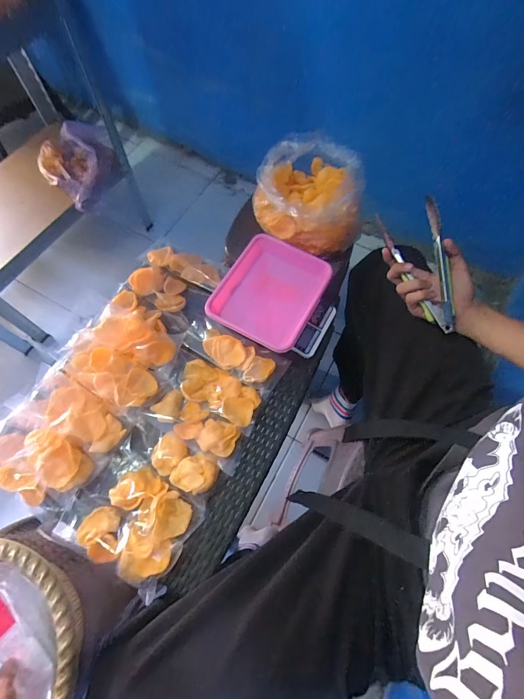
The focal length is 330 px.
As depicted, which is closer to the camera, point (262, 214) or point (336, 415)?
point (262, 214)

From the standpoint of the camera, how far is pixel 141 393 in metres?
0.578

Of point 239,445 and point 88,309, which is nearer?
point 239,445

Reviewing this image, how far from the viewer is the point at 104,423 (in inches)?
21.83

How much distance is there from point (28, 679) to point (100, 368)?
0.427m

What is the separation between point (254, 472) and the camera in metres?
0.581

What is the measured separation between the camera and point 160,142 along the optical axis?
1.568 meters

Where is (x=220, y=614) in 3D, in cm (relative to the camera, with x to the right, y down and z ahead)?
(-5.2, 33.0, 41.7)

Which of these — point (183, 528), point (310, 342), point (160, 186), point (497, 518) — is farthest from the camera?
point (160, 186)

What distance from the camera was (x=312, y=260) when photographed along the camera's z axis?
27.47 inches

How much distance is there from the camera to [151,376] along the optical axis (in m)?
0.600

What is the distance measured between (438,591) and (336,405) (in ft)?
1.992

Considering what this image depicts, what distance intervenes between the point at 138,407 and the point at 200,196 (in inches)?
48.82

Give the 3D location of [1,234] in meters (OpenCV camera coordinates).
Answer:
(-0.747, -0.331, 0.958)

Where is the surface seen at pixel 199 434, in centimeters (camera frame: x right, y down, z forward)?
(-10.4, 14.2, 56.1)

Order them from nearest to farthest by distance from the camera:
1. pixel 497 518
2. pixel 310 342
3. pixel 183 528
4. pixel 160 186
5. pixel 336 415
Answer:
pixel 497 518, pixel 183 528, pixel 310 342, pixel 336 415, pixel 160 186

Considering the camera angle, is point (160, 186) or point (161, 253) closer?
point (161, 253)

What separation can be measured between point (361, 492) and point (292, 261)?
1.489ft

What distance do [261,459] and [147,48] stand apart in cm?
119.0

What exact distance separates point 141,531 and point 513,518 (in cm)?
47.4

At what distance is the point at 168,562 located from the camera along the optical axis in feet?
1.642

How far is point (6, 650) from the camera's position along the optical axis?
0.443m

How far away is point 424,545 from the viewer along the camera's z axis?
1.276 ft
